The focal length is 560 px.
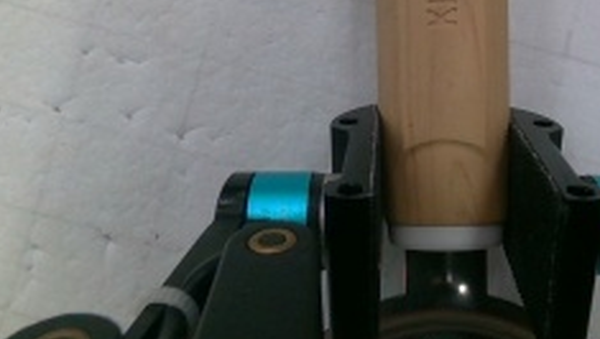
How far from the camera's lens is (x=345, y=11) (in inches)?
4.38

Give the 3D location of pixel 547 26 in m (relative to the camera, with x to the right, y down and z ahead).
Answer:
(0.051, -0.029, 0.105)

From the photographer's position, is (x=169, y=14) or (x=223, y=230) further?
(x=169, y=14)

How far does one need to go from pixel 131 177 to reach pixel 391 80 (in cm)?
6.1

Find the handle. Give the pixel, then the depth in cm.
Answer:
(442, 14), 7.8 cm

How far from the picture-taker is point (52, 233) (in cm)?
12.0

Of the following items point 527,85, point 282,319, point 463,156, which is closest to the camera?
point 282,319

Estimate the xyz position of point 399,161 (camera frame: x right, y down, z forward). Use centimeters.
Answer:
(1.5, -0.1, 8.1)

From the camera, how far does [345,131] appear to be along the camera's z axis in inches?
3.30

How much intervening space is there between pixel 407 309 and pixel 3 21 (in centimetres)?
9.9

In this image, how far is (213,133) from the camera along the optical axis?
115 mm

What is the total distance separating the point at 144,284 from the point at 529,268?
3.01 inches

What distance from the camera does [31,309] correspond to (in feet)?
0.40

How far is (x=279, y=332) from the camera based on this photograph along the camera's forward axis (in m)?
0.06

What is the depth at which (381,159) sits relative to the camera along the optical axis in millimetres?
85

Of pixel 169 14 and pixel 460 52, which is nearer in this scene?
pixel 460 52

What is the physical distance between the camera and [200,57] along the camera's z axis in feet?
0.38
